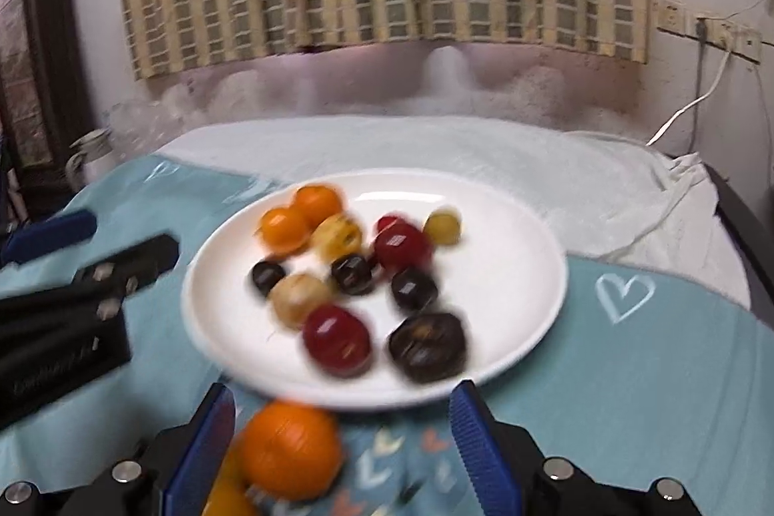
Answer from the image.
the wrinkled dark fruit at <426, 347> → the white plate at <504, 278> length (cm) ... 10
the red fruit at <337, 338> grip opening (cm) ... 4
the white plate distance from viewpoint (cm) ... 26
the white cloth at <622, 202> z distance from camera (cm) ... 33
